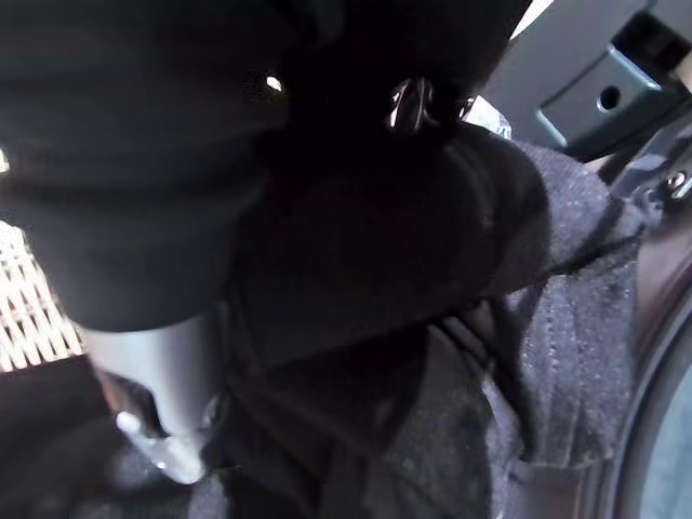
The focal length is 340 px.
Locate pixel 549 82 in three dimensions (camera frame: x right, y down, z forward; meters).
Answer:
(0.095, -0.084, 0.148)

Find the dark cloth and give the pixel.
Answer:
(562,325)

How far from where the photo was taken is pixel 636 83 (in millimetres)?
129

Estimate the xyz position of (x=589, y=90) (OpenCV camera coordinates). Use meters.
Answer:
(0.107, -0.076, 0.140)

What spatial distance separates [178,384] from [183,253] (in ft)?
0.109

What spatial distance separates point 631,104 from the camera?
0.432 ft

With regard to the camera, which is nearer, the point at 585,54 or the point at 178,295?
the point at 178,295

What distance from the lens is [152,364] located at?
0.074 meters

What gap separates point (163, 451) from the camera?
8.5 centimetres

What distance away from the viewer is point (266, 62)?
0.060 m

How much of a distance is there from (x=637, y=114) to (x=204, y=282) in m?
0.174

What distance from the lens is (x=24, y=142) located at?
0.049 m

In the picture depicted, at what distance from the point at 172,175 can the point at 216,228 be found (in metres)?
0.013

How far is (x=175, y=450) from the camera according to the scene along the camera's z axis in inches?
3.37

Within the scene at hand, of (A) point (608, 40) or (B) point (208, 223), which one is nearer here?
(B) point (208, 223)

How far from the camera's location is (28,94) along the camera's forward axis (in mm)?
45

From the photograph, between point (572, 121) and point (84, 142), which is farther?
point (572, 121)
